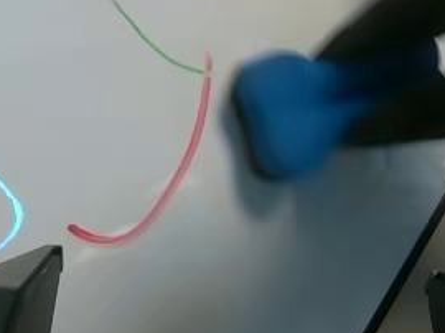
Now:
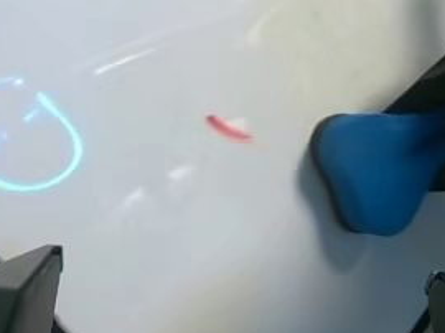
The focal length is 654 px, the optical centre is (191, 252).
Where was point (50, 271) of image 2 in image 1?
on the gripper
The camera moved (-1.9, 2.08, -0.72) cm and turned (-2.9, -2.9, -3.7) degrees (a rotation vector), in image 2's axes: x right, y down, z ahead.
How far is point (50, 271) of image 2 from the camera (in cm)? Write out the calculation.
Same point in image 1: it moves with the camera, so can't triangulate
Depth by eye ≈ 11.2 cm
